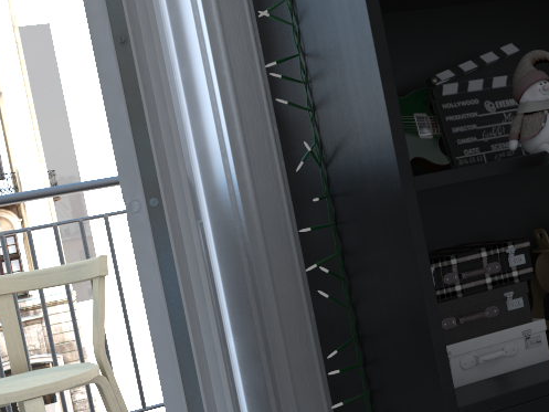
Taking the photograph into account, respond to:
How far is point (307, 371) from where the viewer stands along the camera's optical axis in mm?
1572

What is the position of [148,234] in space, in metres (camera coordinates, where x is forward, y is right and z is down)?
(1.10, -0.14, 0.03)

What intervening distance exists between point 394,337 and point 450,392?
0.12 meters

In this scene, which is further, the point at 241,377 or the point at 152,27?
the point at 241,377

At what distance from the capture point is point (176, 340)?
1084 mm

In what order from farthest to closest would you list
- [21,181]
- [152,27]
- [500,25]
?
[21,181]
[500,25]
[152,27]

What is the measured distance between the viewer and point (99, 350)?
261cm

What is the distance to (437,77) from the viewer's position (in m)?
1.60

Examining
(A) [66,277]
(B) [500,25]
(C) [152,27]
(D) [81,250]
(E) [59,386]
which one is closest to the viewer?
(C) [152,27]

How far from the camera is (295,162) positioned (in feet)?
5.00

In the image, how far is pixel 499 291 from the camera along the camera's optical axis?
142cm

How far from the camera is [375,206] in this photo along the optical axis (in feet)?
4.33

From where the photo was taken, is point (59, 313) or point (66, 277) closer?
point (66, 277)

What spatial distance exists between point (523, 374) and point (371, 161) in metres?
0.38

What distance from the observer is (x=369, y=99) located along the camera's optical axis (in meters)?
1.29

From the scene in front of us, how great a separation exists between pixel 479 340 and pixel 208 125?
1.82 ft

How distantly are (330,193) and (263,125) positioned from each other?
21 cm

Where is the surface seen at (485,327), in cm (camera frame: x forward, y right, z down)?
(141, 30, 18)

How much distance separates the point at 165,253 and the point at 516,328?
0.60m

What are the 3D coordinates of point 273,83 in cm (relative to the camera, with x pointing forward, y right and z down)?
(155, 0, -19)

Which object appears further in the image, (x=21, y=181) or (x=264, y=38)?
(x=21, y=181)

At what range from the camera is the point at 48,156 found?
44.1 metres

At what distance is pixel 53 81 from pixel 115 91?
44843mm
